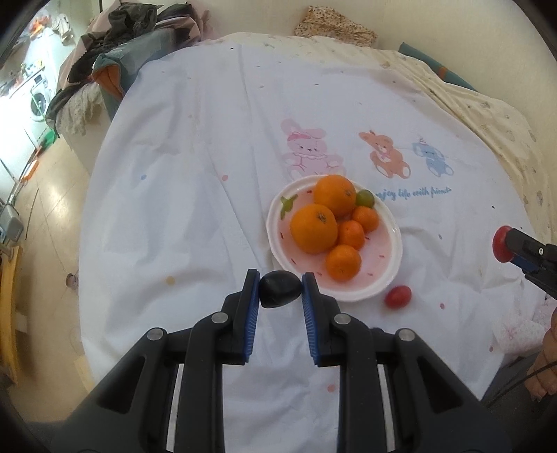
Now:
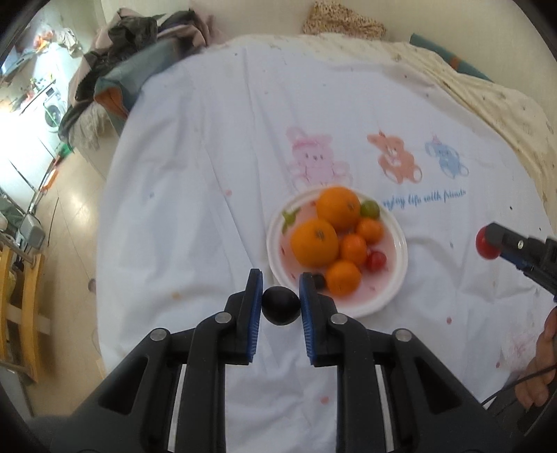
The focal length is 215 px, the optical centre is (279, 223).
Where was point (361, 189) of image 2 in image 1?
[354, 180]
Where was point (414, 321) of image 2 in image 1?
[410, 305]
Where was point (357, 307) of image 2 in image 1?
[357, 291]
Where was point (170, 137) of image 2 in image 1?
[165, 121]
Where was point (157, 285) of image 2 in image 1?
[149, 269]
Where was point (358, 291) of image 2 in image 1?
[358, 274]
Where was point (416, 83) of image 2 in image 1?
[404, 89]
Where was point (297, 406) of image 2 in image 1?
[303, 396]
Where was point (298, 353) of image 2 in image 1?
[301, 340]
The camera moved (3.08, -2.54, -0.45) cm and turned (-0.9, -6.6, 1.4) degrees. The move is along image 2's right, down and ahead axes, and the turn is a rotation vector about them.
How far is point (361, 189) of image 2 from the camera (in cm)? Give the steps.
Same point in image 1: (354, 180)
Lens distortion: small
With the camera's turn undone = (354, 180) rotated by (0.9, 6.6, -1.4) degrees = (382, 172)
Disparity in x = 382 - 361 = 21 px
Pixels from centre = 382 - 279 = 103 px
Depth = (focal length * move right - pixels from centre * move ahead) / disparity = (215 * 3.08 - 103 * (-0.45)) / 21 = (662.2 - (-46.35)) / 21 = 708.55 / 21 = 33.7 cm
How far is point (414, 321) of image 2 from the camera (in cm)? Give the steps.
Same point in image 1: (410, 305)
Lens distortion: too large to triangulate
Estimated depth: about 22.7 cm
